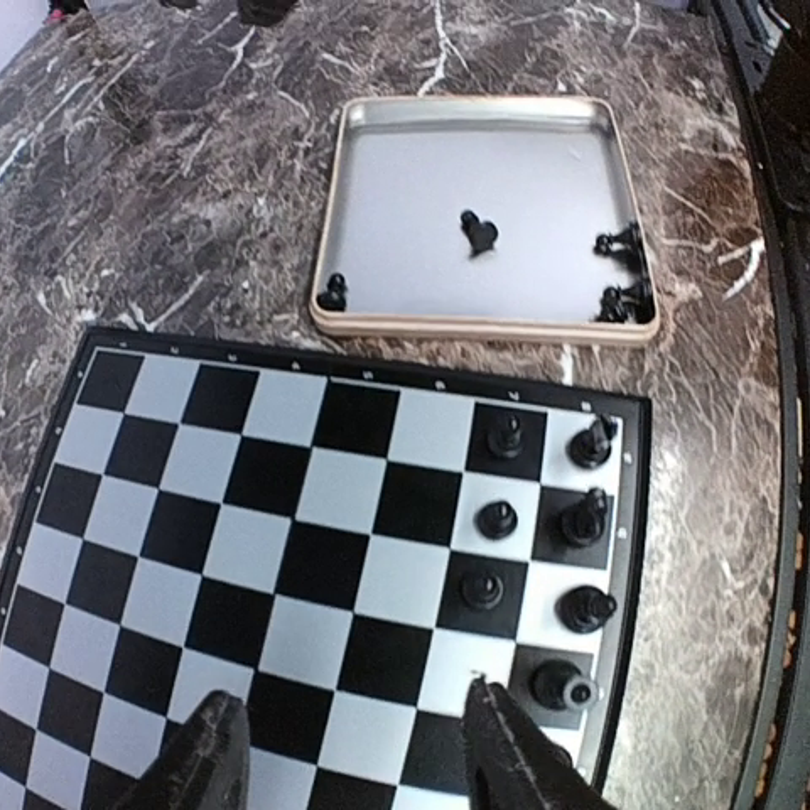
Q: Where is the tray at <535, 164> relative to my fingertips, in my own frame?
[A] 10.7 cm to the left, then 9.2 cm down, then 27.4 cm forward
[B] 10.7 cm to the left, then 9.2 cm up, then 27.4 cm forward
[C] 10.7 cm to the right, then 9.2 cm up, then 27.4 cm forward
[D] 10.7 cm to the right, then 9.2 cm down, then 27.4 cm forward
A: [C] 10.7 cm to the right, then 9.2 cm up, then 27.4 cm forward
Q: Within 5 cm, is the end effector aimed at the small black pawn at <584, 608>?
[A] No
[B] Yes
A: [A] No
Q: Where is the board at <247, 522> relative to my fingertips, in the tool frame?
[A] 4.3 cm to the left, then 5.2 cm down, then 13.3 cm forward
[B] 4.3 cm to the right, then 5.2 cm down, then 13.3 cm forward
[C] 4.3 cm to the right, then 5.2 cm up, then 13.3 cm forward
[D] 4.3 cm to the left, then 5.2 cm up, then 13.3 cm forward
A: [A] 4.3 cm to the left, then 5.2 cm down, then 13.3 cm forward
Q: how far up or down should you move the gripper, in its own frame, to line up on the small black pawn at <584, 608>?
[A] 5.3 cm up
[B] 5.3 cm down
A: [B] 5.3 cm down
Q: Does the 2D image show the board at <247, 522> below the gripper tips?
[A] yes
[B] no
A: [B] no
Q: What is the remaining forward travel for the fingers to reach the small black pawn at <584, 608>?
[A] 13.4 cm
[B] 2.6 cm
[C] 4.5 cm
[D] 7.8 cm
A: [D] 7.8 cm
